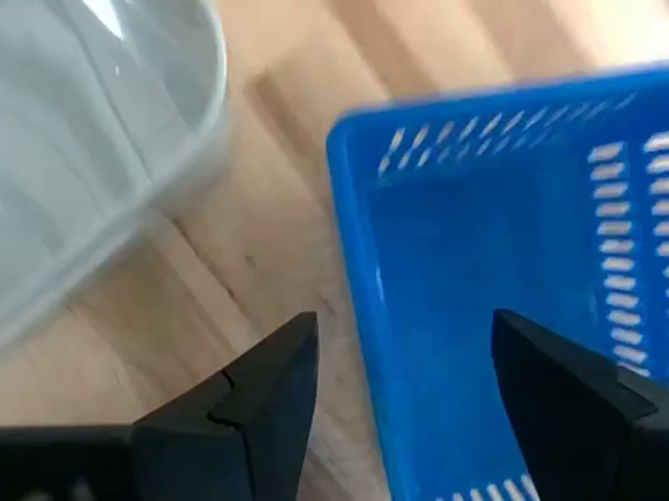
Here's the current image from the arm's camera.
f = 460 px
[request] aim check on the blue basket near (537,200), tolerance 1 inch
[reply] nope
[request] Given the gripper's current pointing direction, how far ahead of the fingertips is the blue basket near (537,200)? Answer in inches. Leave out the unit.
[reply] 3.1
